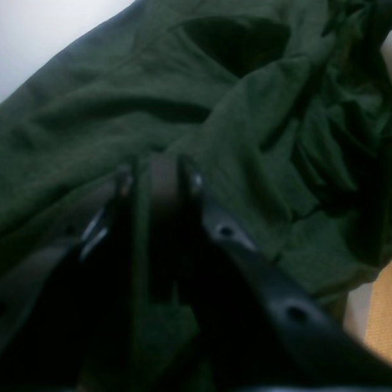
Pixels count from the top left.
Q: In three-dimensional space, how far apart are the t-shirt located at [149, 106] and the spot at [52, 20] in cm? No need to be exact. Just the number.
A: 8
Q: In three-dimensional space, how far apart are the spot at [74, 222] and the spot at [71, 43] in cm? No need to be exact. Just the number.
A: 12
Q: In three-dimensional space, how far apart are the spot at [40, 55] and the spot at [17, 124] in cm? No need to be exact. Just the number.
A: 6
Q: In three-dimensional space, how far apart are the spot at [4, 195] and the spot at [33, 215] in cm? No need to be exact. Just the number.
A: 1
